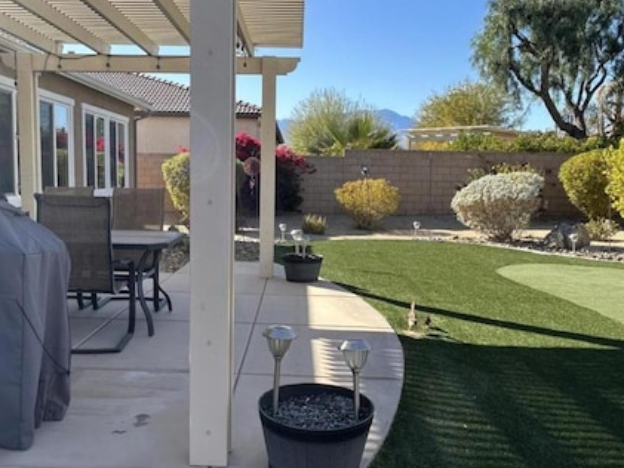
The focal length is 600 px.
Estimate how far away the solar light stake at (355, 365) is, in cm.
253.1
